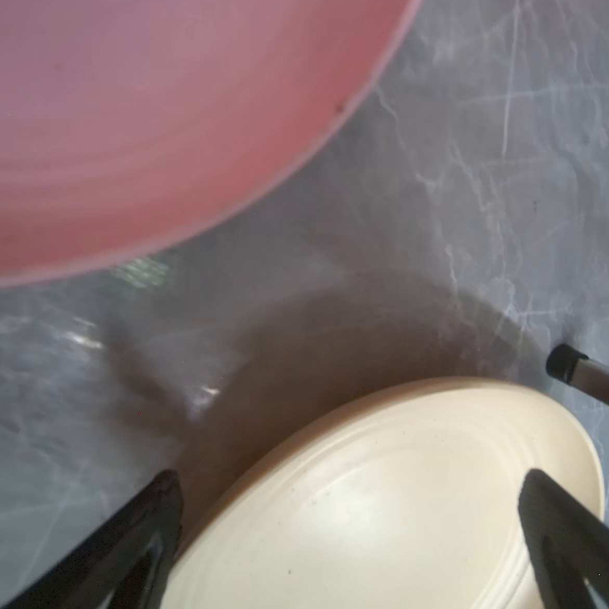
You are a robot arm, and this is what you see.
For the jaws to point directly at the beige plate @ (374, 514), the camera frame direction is down.
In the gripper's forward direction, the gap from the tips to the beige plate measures 0.024 metres.
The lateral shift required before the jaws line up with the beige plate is 0.009 metres to the right.
